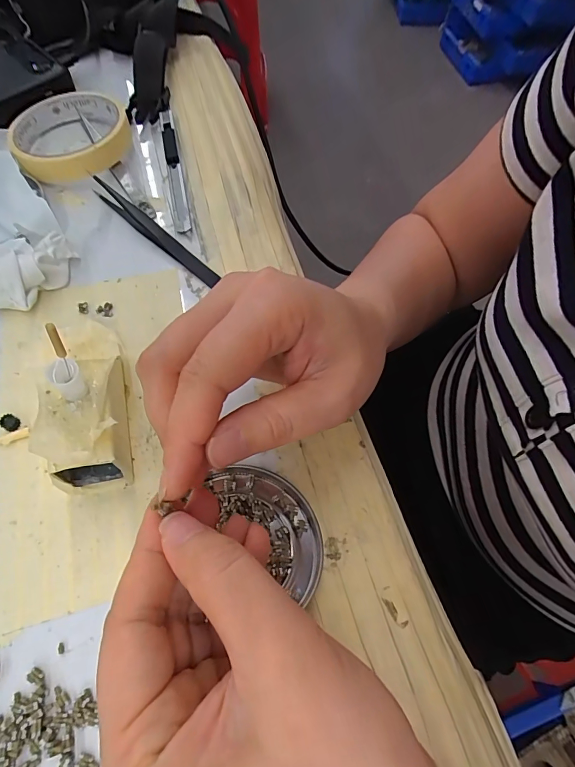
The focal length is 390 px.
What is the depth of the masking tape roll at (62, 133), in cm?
29.4
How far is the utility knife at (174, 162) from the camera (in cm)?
29.3
